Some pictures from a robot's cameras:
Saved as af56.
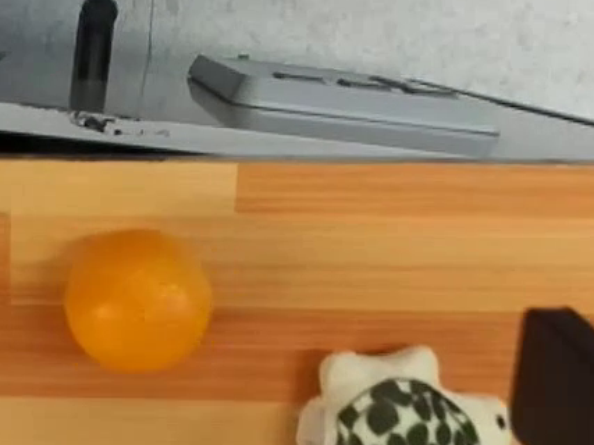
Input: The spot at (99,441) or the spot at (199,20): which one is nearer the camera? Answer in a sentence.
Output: Checking the spot at (99,441) against the spot at (199,20), the one with less depth is the spot at (99,441).
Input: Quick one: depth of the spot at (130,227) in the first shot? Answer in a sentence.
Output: Relative to the camera, the spot at (130,227) in the first shot sits at a depth of 31.1 cm.
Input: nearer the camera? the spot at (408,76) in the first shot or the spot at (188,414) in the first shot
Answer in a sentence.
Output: When the spot at (408,76) in the first shot and the spot at (188,414) in the first shot are compared by distance to the camera, the closer is the spot at (188,414) in the first shot.
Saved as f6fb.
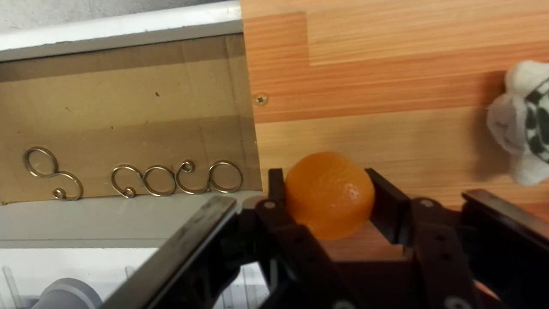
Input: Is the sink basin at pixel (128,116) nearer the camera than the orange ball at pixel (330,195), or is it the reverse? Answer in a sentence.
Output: The nearer to the camera, of the sink basin at pixel (128,116) and the orange ball at pixel (330,195), is the orange ball.
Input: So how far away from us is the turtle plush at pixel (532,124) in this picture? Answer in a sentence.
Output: The z-distance from the camera to the turtle plush at pixel (532,124) is 14.2 cm.
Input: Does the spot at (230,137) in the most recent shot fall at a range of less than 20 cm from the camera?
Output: No.
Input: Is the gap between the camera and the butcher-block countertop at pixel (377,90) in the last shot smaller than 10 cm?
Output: No.
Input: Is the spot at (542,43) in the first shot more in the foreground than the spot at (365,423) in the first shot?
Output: No.
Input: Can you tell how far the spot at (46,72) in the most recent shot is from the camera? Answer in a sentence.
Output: Along the camera's viewing axis, the spot at (46,72) in the most recent shot is 29.0 cm out.
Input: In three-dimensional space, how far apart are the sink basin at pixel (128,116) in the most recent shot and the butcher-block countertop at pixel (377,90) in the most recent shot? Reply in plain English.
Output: Straight-line distance, the sink basin at pixel (128,116) in the most recent shot to the butcher-block countertop at pixel (377,90) in the most recent shot: 23.1 cm.
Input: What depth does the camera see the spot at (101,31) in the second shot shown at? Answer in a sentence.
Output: Measured from the camera, the spot at (101,31) in the second shot shown is 20.3 cm away.
